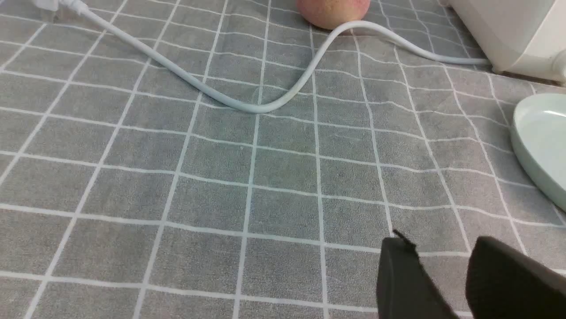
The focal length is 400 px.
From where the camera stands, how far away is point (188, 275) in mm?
200

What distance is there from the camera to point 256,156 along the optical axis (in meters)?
0.271

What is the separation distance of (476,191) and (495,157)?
0.053 metres

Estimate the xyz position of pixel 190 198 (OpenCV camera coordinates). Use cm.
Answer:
(-5.6, 2.0, 23.4)

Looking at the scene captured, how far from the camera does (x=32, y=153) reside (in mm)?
231

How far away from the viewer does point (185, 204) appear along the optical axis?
0.230 metres

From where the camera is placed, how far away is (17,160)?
22.5cm

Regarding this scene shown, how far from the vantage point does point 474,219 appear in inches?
10.88

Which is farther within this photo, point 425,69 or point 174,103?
point 425,69

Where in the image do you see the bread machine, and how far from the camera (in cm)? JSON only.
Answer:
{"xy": [513, 31], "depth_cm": 39.9}

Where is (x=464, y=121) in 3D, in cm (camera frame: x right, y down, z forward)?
(15.8, -3.9, 35.6)

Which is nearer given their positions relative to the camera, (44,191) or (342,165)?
(44,191)

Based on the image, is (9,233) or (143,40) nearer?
(9,233)

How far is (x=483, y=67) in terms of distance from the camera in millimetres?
430

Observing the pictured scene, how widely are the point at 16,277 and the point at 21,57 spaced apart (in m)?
0.179

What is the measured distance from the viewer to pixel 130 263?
198 millimetres

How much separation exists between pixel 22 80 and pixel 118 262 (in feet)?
0.524

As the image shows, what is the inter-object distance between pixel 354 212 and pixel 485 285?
0.503 feet
